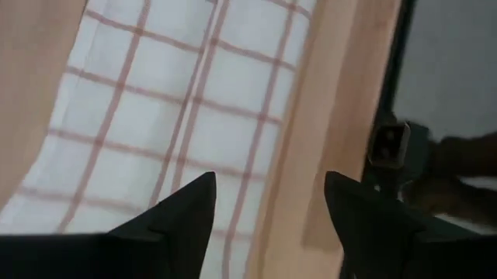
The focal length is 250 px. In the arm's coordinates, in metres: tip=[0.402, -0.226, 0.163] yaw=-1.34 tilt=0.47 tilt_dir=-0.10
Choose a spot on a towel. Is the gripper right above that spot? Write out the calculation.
Towel: pixel (155, 116)
Going straight down, the gripper lands at: (236, 173)
Error right in the image ≈ -0.083 m
Error up in the image ≈ 0.058 m
Image right, in the arm's axes = (cos(yaw), sin(yaw)) = (cos(-1.34), sin(-1.34)) = (0.229, -0.973)
Image up, in the arm's axes = (-sin(yaw), cos(yaw)) = (0.973, 0.229)
Move = error right * image right + error up * image up = -0.083 * (0.229, -0.973) + 0.058 * (0.973, 0.229) = (0.037, 0.094) m
New position = tip + move = (0.402, -0.226) + (0.037, 0.094) = (0.439, -0.132) m
Distance to move = sqrt(0.037^2 + 0.094^2) = 0.101 m
Lined up (within 0.02 m)? 0.101 >= 0.02, so no
